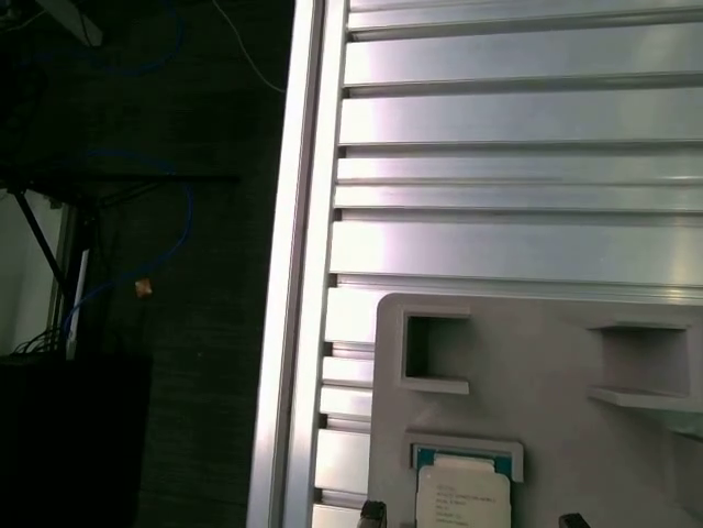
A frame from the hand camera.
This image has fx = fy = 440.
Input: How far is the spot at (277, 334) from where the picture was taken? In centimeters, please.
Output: About 24 cm from the camera.
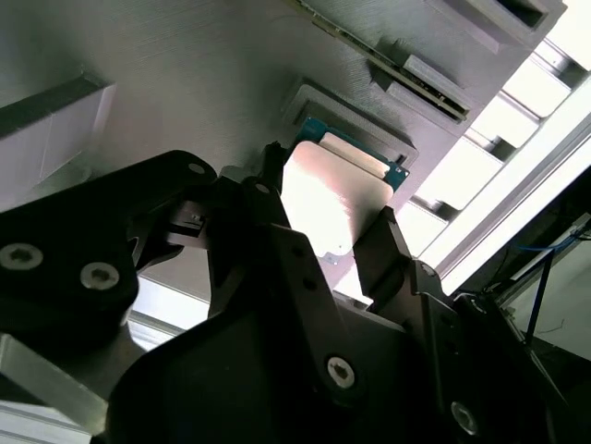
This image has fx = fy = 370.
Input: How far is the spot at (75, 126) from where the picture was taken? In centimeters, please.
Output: About 14 cm from the camera.
